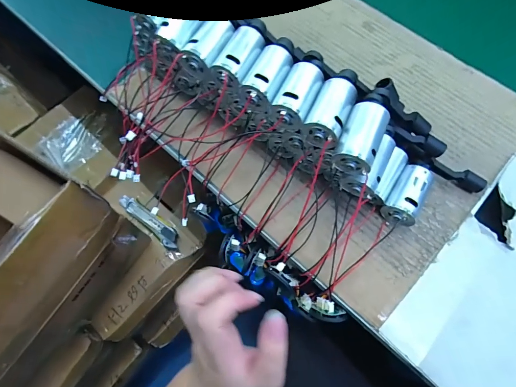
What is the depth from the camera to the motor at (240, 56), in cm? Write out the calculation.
Edge pixels: (253, 27), (216, 88)
Actual size across the line of sight ~ 7.2 cm
Size in pixels = sqrt((253 - 216)**2 + (88 - 27)**2) = 71 px
Focal length ~ 300 px
Depth = focal length * actual size / size in pixels = 300 * 7.2 / 71 = 30.4 cm
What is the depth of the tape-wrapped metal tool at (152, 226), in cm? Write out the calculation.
Edge pixels: (121, 196), (178, 247)
Actual size across the line of sight ~ 14.7 cm
Size in pixels = sqrt((178 - 121)**2 + (247 - 196)**2) = 76 px
Depth = focal length * actual size / size in pixels = 300 * 14.7 / 76 = 58.0 cm
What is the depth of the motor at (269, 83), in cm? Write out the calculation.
Edge pixels: (284, 46), (247, 111)
Actual size across the line of sight ~ 7.4 cm
Size in pixels = sqrt((284 - 247)**2 + (111 - 46)**2) = 75 px
Depth = focal length * actual size / size in pixels = 300 * 7.4 / 75 = 29.6 cm
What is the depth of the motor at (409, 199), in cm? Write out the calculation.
Edge pixels: (418, 164), (393, 222)
Actual size across the line of sight ~ 6.7 cm
Size in pixels = sqrt((418 - 393)**2 + (222 - 164)**2) = 63 px
Depth = focal length * actual size / size in pixels = 300 * 6.7 / 63 = 31.9 cm
